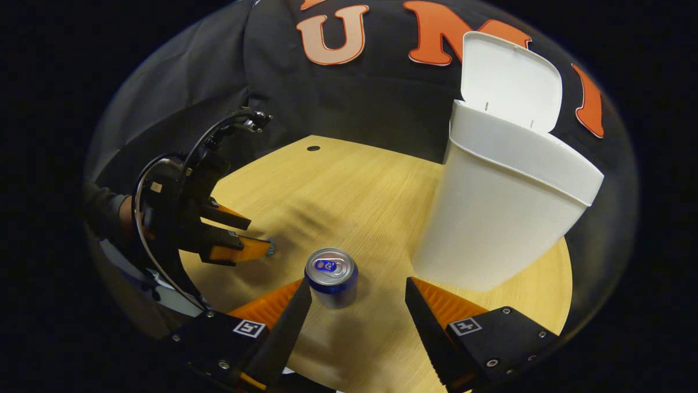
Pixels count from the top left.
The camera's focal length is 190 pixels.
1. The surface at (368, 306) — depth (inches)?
I'd estimate 9.2 in.
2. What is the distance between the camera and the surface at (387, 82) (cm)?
The depth is 44.3 cm.
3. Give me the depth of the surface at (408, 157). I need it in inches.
Close to 24.0 in.
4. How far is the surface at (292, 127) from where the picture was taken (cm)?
About 67.3 cm.
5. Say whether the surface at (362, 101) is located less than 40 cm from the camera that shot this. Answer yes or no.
no
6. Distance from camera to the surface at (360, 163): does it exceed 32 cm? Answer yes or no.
yes
